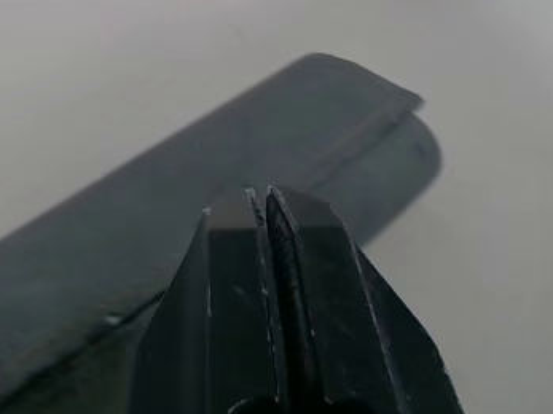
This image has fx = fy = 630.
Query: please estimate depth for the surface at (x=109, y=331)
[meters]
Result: 0.130 meters
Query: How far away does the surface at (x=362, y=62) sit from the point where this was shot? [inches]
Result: 10.1 inches
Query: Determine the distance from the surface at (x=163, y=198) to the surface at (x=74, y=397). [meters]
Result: 0.053 meters
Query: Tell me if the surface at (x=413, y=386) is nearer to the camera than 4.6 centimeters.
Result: no
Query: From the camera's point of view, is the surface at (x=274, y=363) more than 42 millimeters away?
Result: yes
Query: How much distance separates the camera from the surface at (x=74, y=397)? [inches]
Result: 5.0 inches
